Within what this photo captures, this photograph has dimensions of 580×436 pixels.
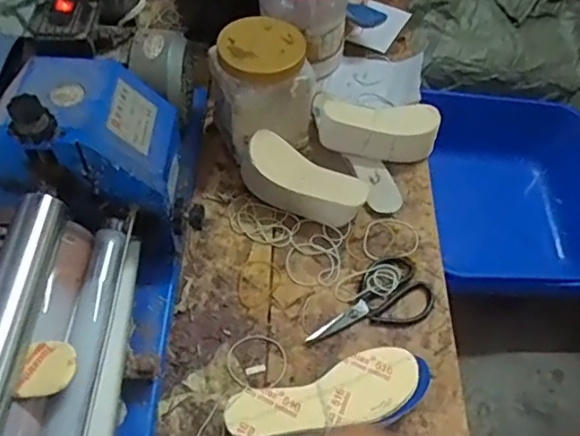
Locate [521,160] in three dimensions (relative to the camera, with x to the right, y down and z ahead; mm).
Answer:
(646, -160, 1639)

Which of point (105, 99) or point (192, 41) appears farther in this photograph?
point (192, 41)

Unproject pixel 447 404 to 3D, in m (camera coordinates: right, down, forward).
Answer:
(0.185, 0.218, 0.689)

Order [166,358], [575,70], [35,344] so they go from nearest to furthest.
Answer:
[35,344], [166,358], [575,70]

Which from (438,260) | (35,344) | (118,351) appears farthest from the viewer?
(438,260)

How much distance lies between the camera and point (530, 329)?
1.580 meters

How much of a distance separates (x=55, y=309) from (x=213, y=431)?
0.721ft

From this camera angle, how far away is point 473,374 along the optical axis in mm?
1453

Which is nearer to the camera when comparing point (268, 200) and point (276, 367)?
point (276, 367)

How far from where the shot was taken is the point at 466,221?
1671mm

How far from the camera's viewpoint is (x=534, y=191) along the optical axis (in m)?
1.654

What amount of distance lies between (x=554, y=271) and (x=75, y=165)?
4.658 feet

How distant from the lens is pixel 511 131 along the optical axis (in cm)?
158.0

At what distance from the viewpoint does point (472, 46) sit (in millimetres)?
1534

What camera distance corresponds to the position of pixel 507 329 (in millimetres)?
1596

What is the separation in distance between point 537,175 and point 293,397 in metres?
1.253

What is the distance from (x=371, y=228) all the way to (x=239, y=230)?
0.610ft

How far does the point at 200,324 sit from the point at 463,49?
113.2 centimetres

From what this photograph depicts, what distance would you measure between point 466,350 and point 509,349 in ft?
0.372

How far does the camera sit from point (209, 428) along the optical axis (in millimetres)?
661

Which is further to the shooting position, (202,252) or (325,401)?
(202,252)

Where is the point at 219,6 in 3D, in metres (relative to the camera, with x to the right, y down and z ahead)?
(-0.112, -0.337, 0.939)

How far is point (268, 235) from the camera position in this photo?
819mm
